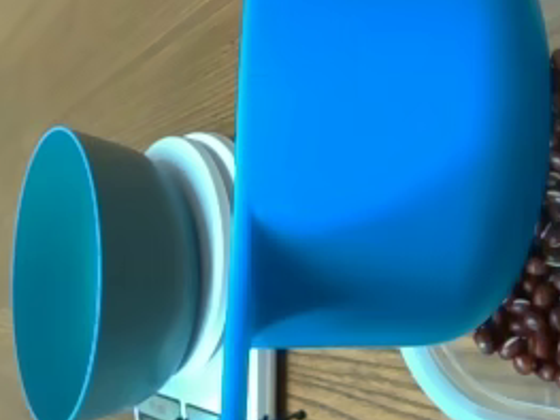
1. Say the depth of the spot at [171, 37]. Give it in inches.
19.8in
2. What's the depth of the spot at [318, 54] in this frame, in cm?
9.2cm
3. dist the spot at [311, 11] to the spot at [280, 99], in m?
0.013m
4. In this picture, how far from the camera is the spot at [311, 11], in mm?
93mm
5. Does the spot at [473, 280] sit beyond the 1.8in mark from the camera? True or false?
True
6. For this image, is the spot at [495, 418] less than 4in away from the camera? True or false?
False
